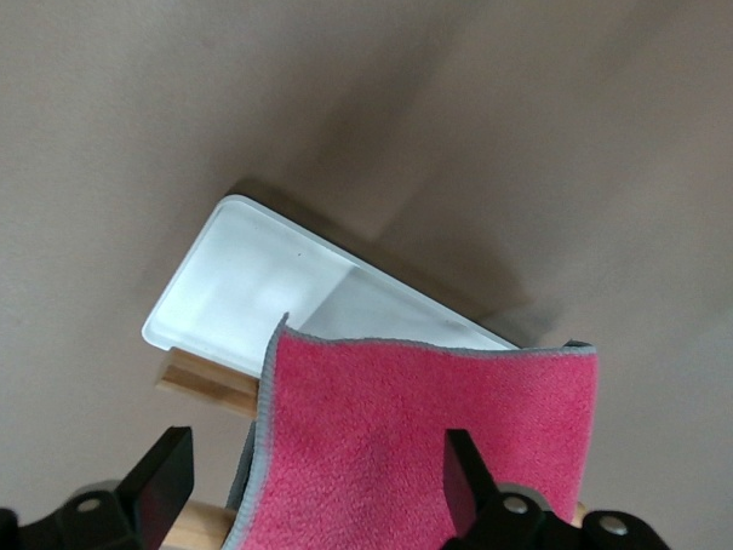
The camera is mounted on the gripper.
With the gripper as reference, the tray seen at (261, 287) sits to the left.
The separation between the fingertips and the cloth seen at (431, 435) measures 56 millimeters.
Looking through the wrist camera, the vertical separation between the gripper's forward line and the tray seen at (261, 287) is 40 millimeters up.
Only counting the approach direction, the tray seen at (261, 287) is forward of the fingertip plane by 103 millimeters.
